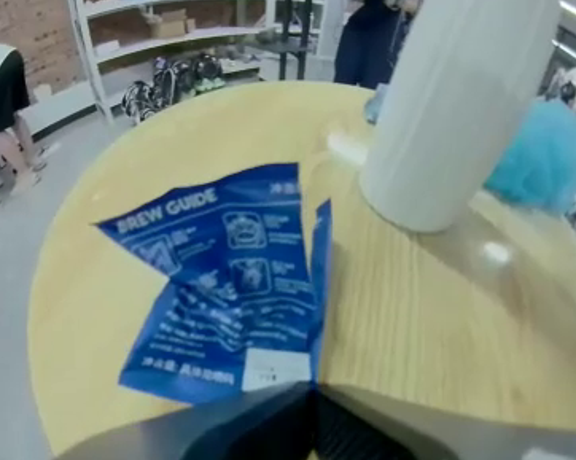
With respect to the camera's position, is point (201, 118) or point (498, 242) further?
point (201, 118)

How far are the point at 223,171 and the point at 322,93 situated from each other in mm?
248

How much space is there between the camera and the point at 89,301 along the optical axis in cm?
12.1

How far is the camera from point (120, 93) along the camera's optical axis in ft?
6.99

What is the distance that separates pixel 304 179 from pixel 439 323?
151mm

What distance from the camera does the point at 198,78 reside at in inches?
87.15

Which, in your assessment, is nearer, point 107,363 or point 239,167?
point 107,363

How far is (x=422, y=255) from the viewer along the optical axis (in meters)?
0.16

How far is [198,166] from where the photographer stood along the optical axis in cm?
20.9

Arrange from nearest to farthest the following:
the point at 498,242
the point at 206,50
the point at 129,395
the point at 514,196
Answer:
the point at 129,395
the point at 498,242
the point at 514,196
the point at 206,50

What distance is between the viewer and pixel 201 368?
10.2 centimetres

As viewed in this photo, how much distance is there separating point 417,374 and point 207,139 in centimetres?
26.7

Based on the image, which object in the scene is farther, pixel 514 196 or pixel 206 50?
pixel 206 50

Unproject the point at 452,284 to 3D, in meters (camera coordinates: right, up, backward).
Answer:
(0.115, -0.035, -0.142)

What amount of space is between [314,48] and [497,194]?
3999 mm

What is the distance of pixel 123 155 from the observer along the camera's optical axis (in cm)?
22.3

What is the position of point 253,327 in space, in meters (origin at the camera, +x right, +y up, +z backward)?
(-0.018, -0.049, -0.115)

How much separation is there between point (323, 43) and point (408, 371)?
167.01 inches

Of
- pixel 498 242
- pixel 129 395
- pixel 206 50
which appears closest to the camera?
pixel 129 395

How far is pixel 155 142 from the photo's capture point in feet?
0.78

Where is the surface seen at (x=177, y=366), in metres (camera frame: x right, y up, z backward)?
(-0.056, -0.066, -0.102)

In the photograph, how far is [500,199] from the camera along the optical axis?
21.8 cm

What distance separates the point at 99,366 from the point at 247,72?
356.7cm
